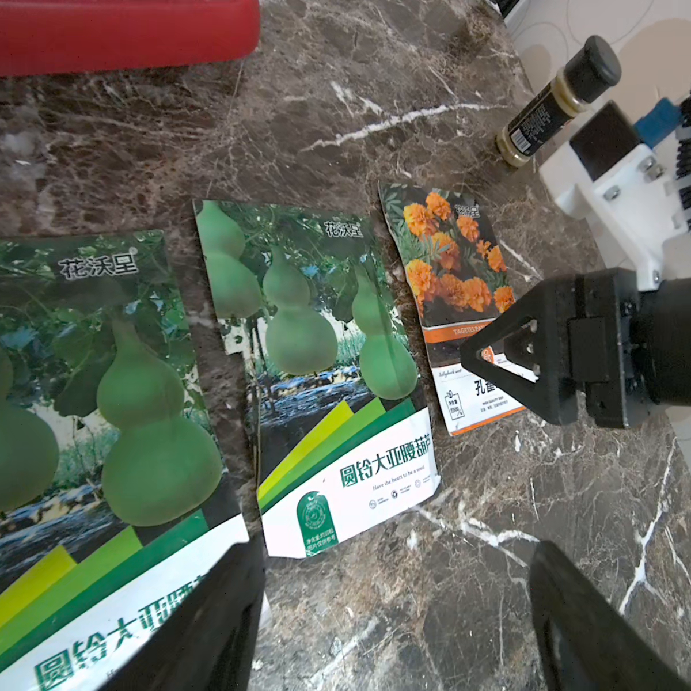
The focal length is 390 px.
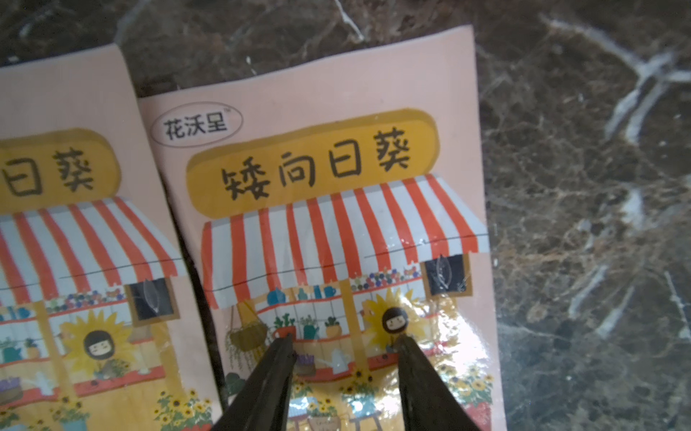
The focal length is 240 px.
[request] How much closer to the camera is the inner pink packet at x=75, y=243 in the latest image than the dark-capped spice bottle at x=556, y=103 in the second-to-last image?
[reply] 9.7 inches
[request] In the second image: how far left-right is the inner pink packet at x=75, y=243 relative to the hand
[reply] left: 3.8 inches
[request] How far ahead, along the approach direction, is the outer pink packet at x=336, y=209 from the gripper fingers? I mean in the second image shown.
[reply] 0.7 inches
